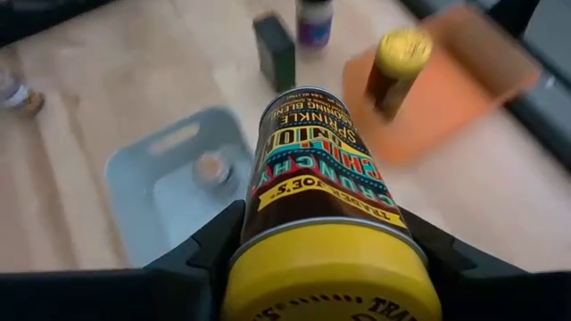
The gold-lidded spice jar at [403, 53] — depth in centimetres? Digits only.
26.8
gripper aperture needed for the gold-lidded spice jar at [403, 53] in centimetres? Digits only.
4.6
